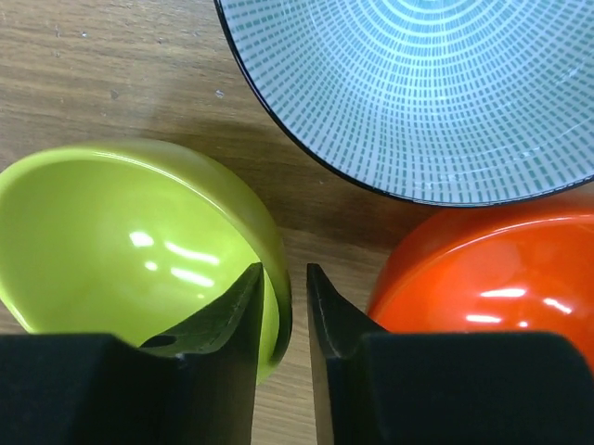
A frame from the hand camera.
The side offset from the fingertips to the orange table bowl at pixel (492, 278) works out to 9 cm to the right.
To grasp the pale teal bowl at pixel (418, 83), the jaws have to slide right.
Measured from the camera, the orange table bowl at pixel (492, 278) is 16 cm away.
